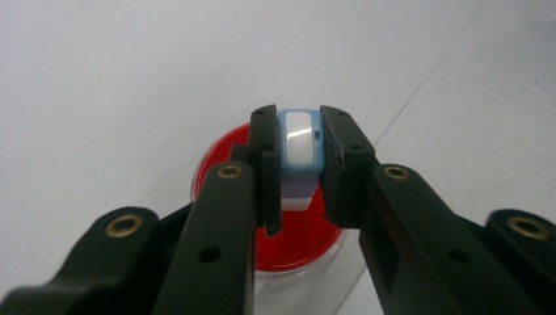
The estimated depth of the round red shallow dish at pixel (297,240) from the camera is 12.9 cm.
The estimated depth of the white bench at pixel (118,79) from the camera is 17.6 cm.
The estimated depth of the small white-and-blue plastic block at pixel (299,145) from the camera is 10.2 cm.
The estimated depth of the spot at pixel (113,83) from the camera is 17.5 cm.
